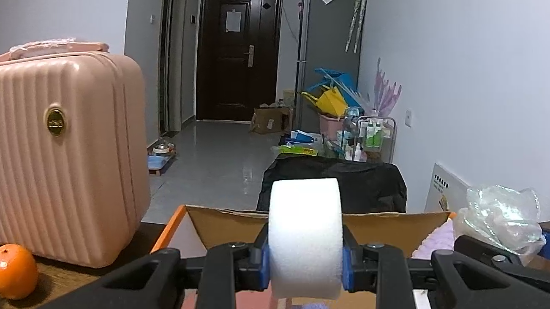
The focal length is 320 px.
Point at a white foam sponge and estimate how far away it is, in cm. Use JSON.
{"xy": [306, 234], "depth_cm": 12.1}
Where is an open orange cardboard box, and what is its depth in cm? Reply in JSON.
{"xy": [224, 226], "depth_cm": 34.6}
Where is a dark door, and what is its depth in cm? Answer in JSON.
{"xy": [235, 57], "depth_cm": 436.1}
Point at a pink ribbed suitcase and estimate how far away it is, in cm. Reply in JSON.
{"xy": [51, 158], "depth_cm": 23.3}
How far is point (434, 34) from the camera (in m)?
1.395
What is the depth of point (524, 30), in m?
0.770
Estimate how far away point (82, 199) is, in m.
0.250
